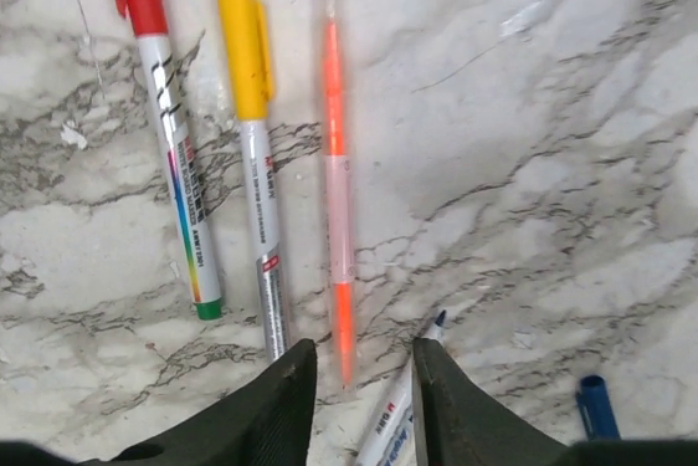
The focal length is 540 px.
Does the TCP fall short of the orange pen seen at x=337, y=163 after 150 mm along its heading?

no

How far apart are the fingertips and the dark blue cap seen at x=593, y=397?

~139 mm

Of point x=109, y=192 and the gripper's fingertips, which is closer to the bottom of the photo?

the gripper's fingertips

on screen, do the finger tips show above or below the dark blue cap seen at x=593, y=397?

above

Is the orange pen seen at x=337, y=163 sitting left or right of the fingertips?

left

